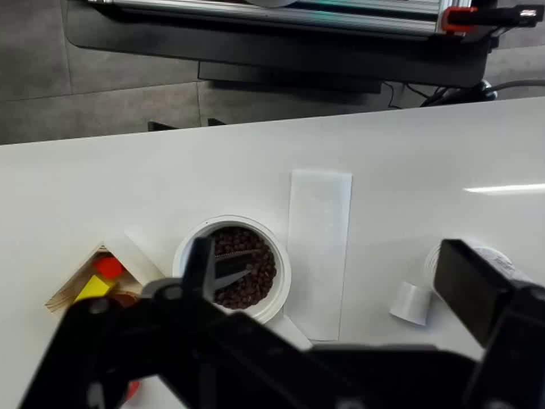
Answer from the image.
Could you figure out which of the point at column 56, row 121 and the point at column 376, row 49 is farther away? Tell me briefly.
the point at column 56, row 121
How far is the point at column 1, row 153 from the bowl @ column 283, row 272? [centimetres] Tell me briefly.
Straight line: 46.1 cm.
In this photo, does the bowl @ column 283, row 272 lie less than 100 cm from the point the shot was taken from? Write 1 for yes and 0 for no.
1
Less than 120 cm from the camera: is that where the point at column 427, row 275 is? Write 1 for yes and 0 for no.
1
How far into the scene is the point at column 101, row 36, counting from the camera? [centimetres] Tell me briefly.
61.0 cm from the camera.
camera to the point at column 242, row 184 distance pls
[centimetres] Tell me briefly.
About 58.5 cm from the camera.
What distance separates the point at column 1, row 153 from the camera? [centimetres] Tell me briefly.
Roughly 60.6 cm.
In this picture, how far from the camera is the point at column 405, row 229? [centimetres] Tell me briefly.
About 57.4 cm.
